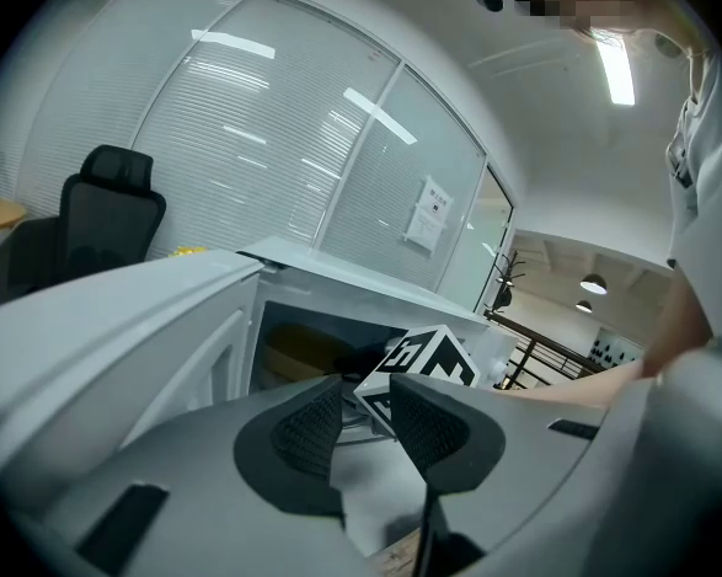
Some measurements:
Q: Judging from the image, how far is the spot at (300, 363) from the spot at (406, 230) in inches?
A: 44 inches
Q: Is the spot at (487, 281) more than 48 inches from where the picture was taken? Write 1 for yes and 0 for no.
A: 1
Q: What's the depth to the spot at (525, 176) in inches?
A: 68 inches
